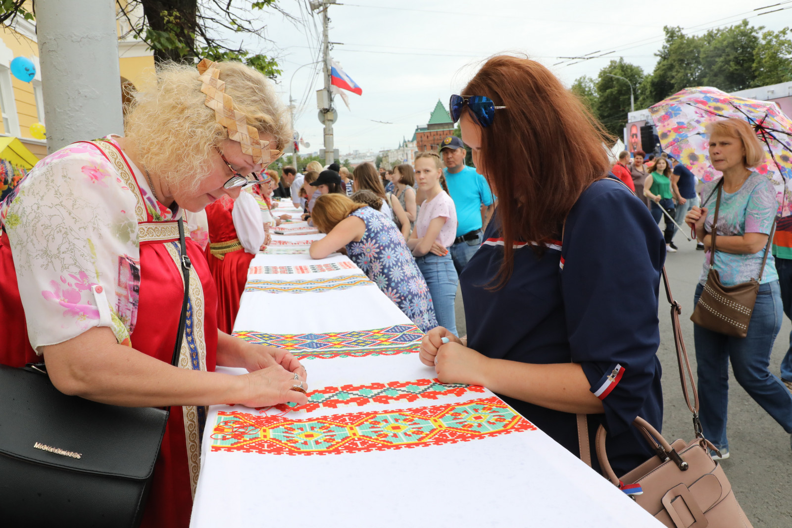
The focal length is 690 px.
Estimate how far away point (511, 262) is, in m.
1.382
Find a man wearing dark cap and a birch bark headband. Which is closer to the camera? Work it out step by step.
Man wearing dark cap: pixel (466, 200), depth ≈ 413.5 cm
Birch bark headband: pixel (233, 116), depth ≈ 137.3 cm
Compare the depths: 137.3 < 413.5
Closer: birch bark headband
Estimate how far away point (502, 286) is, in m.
1.386
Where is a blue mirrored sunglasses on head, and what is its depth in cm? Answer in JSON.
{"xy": [475, 107], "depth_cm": 136.9}
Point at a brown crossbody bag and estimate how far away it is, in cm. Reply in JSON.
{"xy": [675, 462], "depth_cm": 132.1}
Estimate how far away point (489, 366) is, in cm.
139.8
